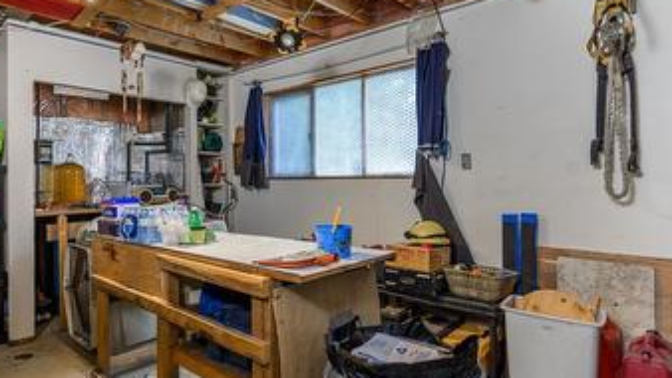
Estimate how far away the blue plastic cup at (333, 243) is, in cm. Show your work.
Opposite edges: (314, 239), (352, 239)
Physical size ~ 14.9 cm
Size in the image = 352 - 314 = 38 px
Focal length ~ 440 px
Depth = focal length * physical size / size in the image = 440 * 14.9 / 38 = 172.5 cm
